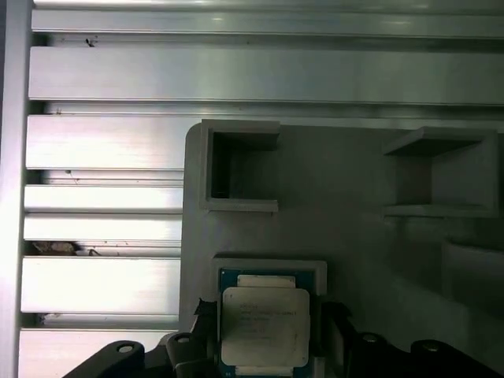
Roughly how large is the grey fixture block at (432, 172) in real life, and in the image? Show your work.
Actual size ≈ 4.6 cm
Endpoints: (396, 172), (498, 172)
Size in the image = 498 - 396 = 102 px
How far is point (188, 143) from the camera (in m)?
0.171
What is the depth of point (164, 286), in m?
0.172
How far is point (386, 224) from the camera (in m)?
0.168
